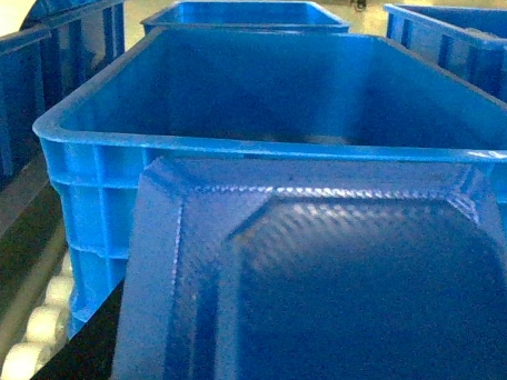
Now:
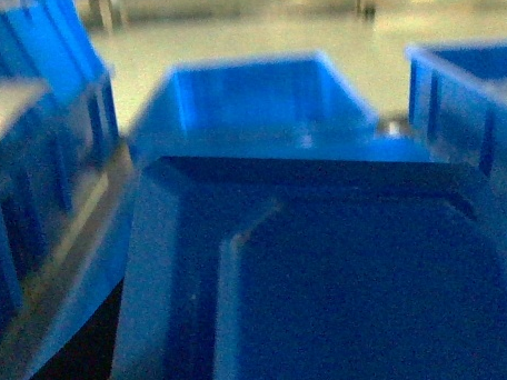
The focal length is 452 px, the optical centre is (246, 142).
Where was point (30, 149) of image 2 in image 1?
[64, 20]
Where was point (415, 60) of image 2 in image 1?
[391, 11]
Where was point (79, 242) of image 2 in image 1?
hidden
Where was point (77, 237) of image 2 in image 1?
hidden
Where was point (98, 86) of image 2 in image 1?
[113, 4]
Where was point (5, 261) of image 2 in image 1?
[40, 97]
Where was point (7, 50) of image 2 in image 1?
out of view
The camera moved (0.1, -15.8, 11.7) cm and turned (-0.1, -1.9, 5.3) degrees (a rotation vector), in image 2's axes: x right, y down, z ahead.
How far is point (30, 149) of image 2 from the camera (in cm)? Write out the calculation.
In image 1: (64, 20)
Lens distortion: small
Corrected for the turn = (64, 20) rotated by (0.1, 1.9, -5.3) degrees = (71, 37)
Parallax in y = 37 - 149 = -112 px
Pixels from centre = 37 - 142 = -105 px
Depth = (focal length * move down - pixels from centre * move ahead) / parallax = (452 * (-15.8) - (-105) * 11.7) / (-112) = (-7141.6 - (-1228.5)) / (-112) = -5913.1 / (-112) = 52.8 cm
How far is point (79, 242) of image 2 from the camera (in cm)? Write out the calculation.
In image 1: hidden, so can't triangulate
Estimated depth ~ 59.8 cm
